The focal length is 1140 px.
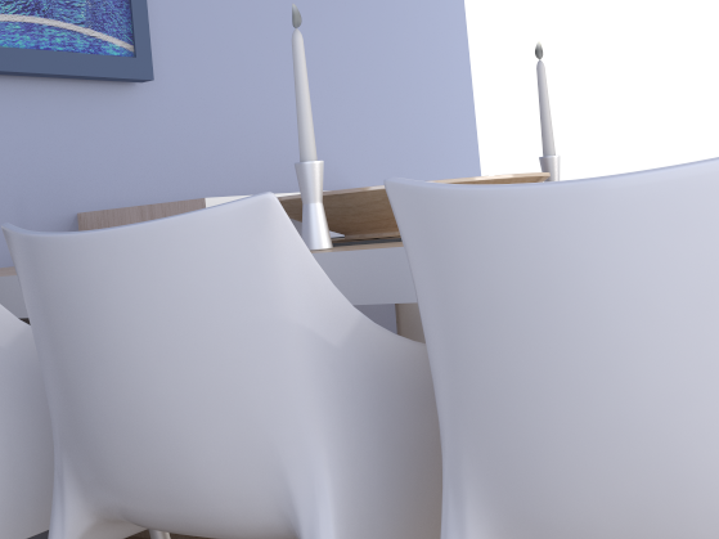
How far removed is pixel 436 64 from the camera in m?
4.52

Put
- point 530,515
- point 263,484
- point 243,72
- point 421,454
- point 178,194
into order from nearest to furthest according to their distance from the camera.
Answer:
point 530,515 → point 263,484 → point 421,454 → point 178,194 → point 243,72

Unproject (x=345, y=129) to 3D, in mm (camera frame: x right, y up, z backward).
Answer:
(-50, 493, -3989)

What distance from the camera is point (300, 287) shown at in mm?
1184

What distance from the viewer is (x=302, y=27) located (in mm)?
3820

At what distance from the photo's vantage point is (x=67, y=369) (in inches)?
52.2

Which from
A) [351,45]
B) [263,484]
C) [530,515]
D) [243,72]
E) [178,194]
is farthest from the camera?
[351,45]

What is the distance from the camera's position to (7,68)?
108 inches

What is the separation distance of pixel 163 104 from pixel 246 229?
7.21ft

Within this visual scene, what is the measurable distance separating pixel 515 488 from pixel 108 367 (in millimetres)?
482

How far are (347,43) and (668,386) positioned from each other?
3265 mm

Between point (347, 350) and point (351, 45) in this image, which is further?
point (351, 45)

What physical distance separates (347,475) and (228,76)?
2452 millimetres

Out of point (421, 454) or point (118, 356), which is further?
point (421, 454)

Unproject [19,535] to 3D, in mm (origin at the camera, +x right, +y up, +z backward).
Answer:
(-460, -359, -1565)

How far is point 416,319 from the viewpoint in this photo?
2.47 metres

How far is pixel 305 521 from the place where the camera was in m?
1.21

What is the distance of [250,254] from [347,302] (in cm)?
13

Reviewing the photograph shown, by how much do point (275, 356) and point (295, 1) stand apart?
110 inches

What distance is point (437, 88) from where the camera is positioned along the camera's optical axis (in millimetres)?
4514

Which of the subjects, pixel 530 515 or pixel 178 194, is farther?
pixel 178 194

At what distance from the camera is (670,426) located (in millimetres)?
912

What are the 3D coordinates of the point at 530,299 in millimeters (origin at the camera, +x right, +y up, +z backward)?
(141, -24, -948)
